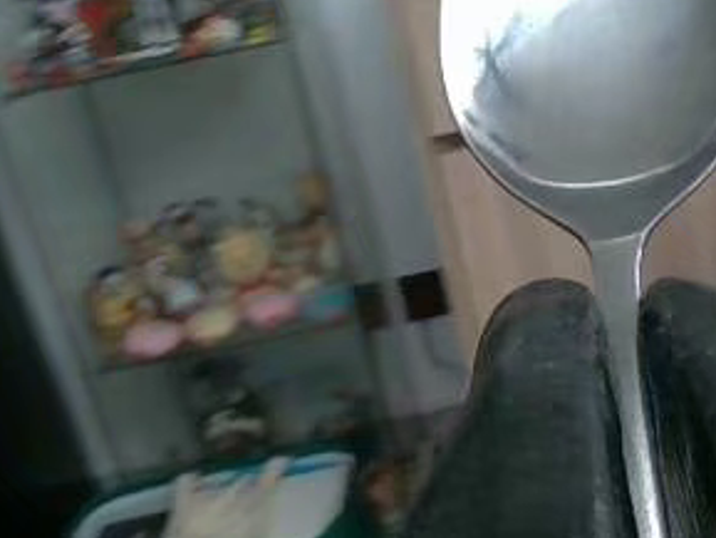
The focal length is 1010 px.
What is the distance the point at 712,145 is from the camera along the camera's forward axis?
0.114m

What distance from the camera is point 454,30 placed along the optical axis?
0.123 m

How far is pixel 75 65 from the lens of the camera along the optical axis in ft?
4.100

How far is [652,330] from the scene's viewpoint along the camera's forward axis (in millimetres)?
88

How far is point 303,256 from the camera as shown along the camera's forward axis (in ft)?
4.433

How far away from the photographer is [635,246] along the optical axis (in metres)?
0.114

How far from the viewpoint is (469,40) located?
121 millimetres

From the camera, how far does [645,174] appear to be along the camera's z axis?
117mm

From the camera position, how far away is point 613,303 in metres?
0.105

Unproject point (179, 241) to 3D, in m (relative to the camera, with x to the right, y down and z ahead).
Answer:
(-0.240, -0.038, 1.436)

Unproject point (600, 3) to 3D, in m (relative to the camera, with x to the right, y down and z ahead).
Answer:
(0.029, -0.032, 0.117)
